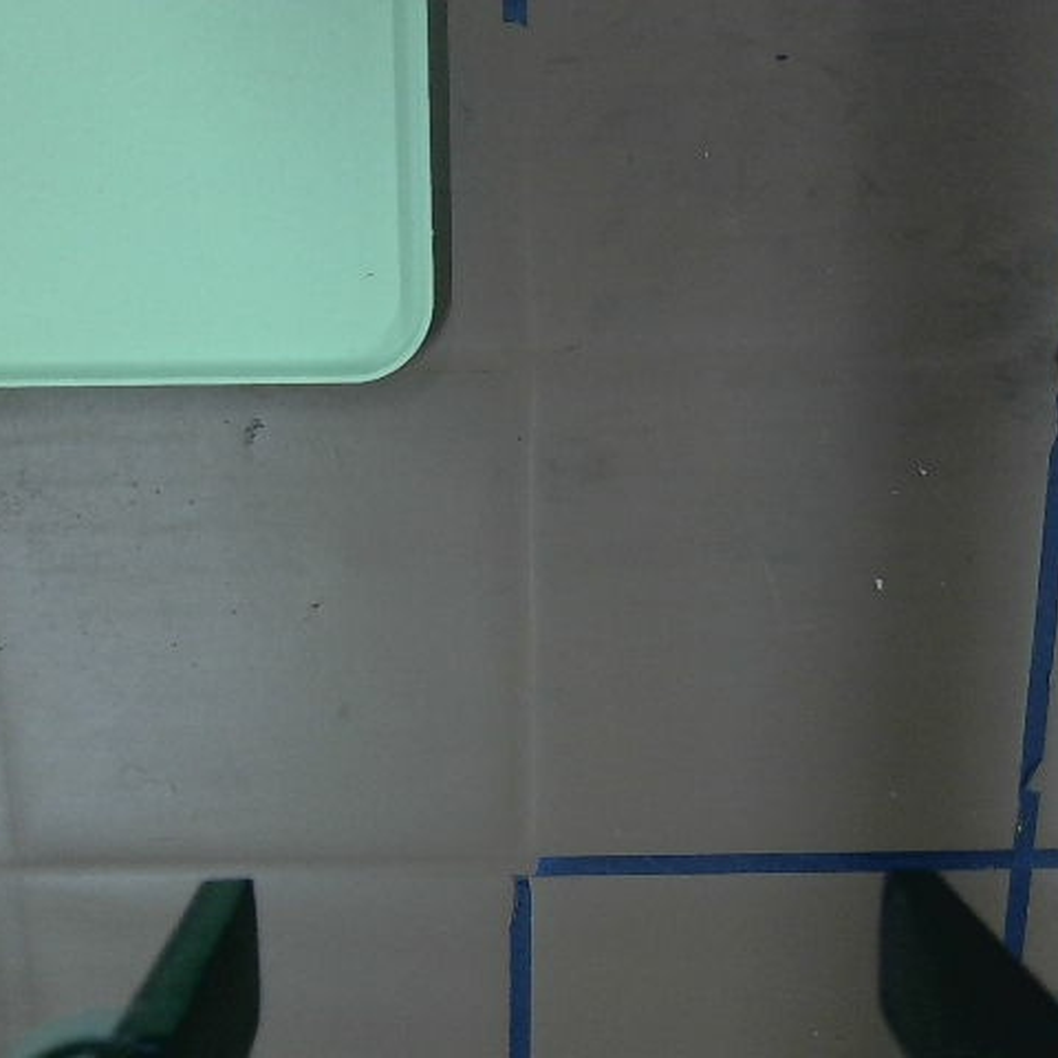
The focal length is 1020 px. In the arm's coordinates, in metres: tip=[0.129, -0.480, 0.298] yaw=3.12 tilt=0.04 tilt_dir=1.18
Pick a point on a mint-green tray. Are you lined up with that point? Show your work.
Mint-green tray: pixel (38, 192)
Spot straight below the gripper: (525, 575)
Gap right in the image: about -0.201 m
Gap up in the image: about 0.167 m
Image right, in the arm's axes = (cos(yaw), sin(yaw)) = (cos(3.12), sin(3.12)) = (-1.000, 0.022)
Image up, in the arm's axes = (-sin(yaw), cos(yaw)) = (-0.022, -1.000)
Move = gap right * image right + gap up * image up = -0.201 * (-1.000, 0.022) + 0.167 * (-0.022, -1.000) = (0.197, -0.171) m
Goal = tip + move = (0.129, -0.480) + (0.197, -0.171) = (0.326, -0.651) m
Length of the move = sqrt(0.197^2 + (-0.171)^2) = 0.261 m
Lined up (within 0.02 m)? 0.261 >= 0.02, so no
